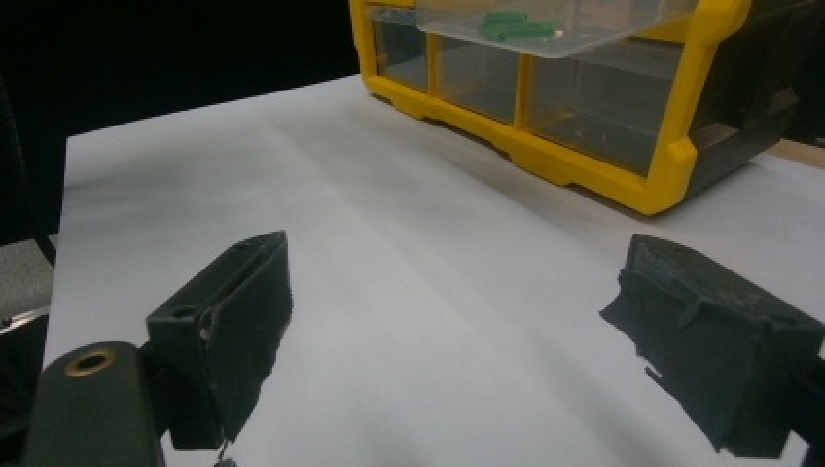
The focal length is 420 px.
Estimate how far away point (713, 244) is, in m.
0.252
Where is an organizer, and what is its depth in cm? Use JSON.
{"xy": [631, 117], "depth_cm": 26.4}
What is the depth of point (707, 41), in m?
0.206
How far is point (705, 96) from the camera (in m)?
0.234
